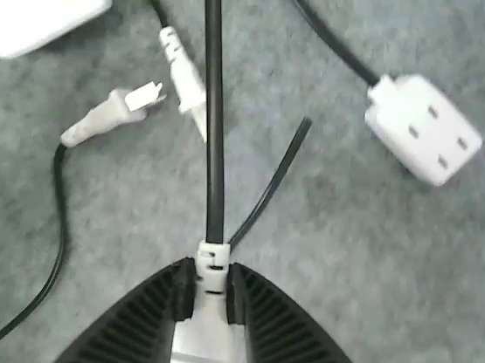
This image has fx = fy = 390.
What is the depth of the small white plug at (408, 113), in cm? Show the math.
Physical size ≈ 5.6 cm
Edges: (378, 83), (461, 167)
Size in pixels = √((461 − 378)² + (167 − 83)²) = 118 px
Distance = focal length × physical size ÷ size in pixels = 390 × 5.6 ÷ 118 = 18.5 cm
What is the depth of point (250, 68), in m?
0.190
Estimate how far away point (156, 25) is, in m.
0.182
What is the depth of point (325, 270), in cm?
22.0
